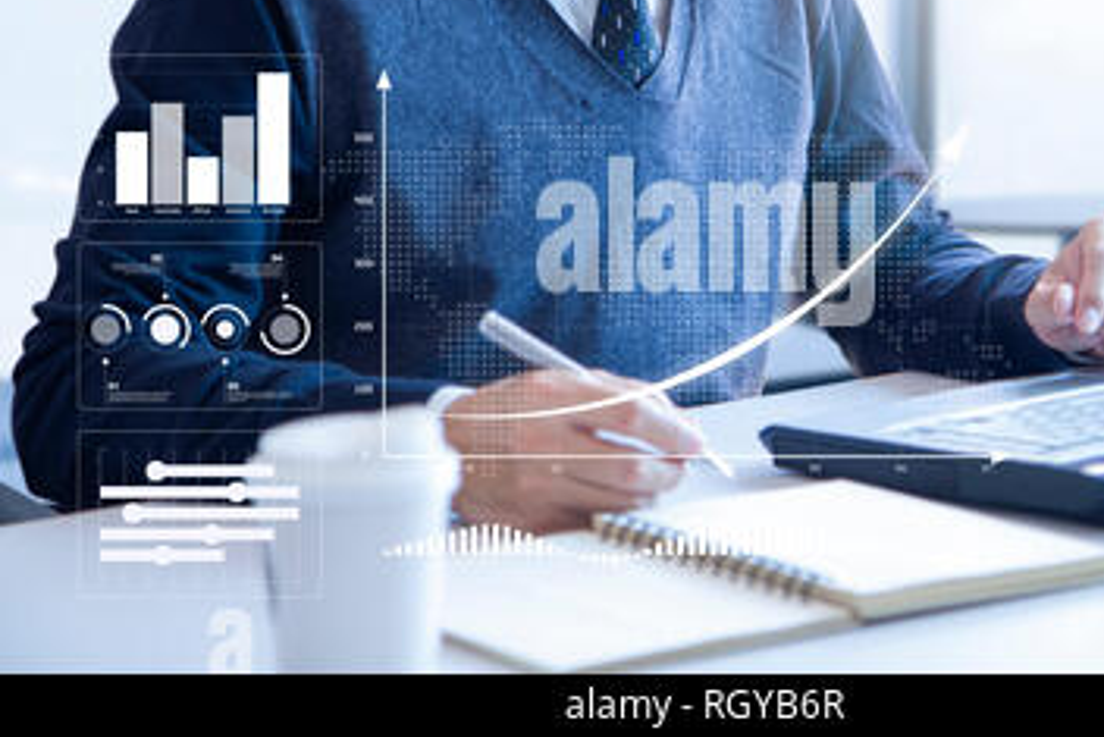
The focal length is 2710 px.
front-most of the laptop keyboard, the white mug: the white mug
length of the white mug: 9.3 cm
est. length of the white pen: 13.9 cm
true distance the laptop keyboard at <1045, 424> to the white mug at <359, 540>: 44.3 cm
